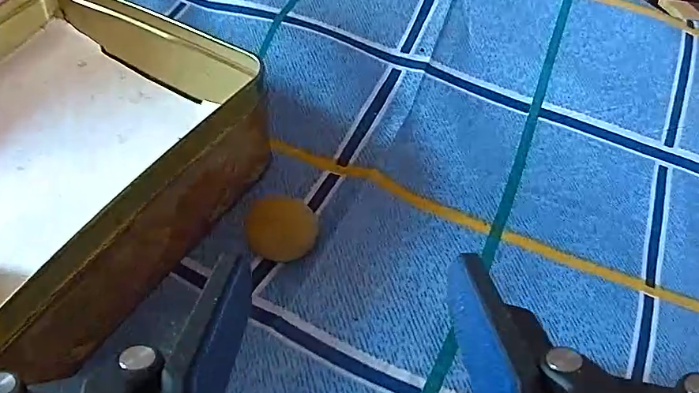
To bring the small yellow fruit located at (282, 228) to the gold tin tray located at (152, 228), is the motion to the right or to the left in the image?
Left.
Estimate the width of the small yellow fruit located at (282, 228): is it above 5 cm? (yes/no)
No.
